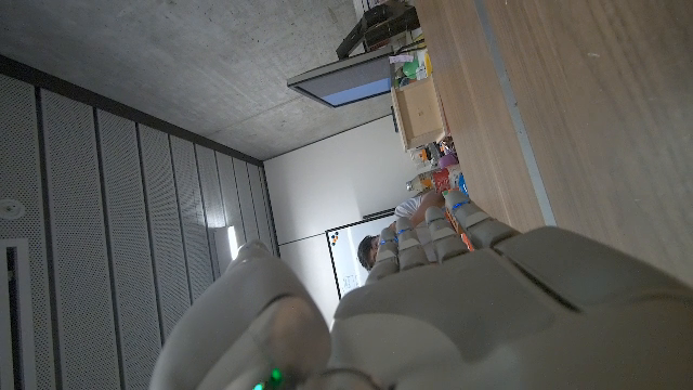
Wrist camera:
1. For my depth test, please say which of pixel [296, 17] and pixel [553, 53] is the farther object.
Pixel [296, 17]
2. For my depth test, please say which of pixel [208, 161] and pixel [178, 78] is the farther object.
Pixel [208, 161]
3. For my depth test, please say which of pixel [297, 194] and pixel [69, 197] is the farther object.
Pixel [297, 194]
4. the depth at pixel [538, 53]? In millimeters, please.
189 millimeters
5. Next, the distance between pixel [553, 53] and pixel [69, 197]. In millimeters, please.
1684 millimeters
